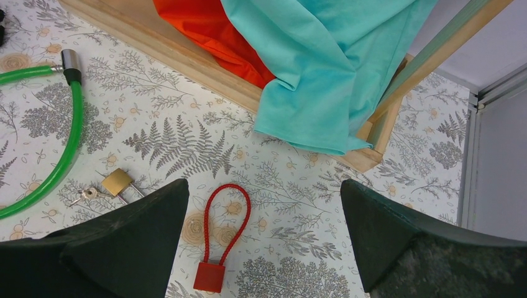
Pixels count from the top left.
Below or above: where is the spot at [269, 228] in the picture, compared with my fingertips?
Below.

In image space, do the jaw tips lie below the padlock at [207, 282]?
No.

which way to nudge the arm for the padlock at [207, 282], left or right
Left.

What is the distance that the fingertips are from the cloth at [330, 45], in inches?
10.5in.

